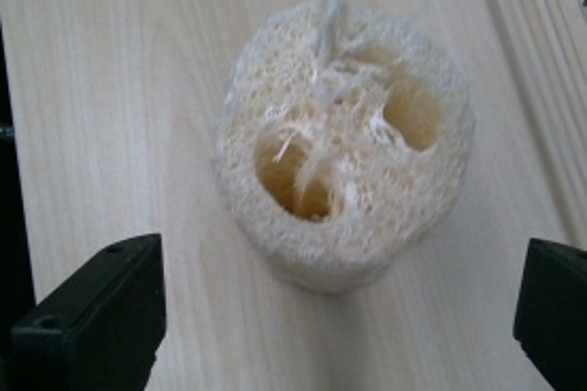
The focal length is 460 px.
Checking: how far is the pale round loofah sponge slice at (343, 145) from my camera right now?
100 mm
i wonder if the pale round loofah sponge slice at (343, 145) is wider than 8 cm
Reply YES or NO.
NO
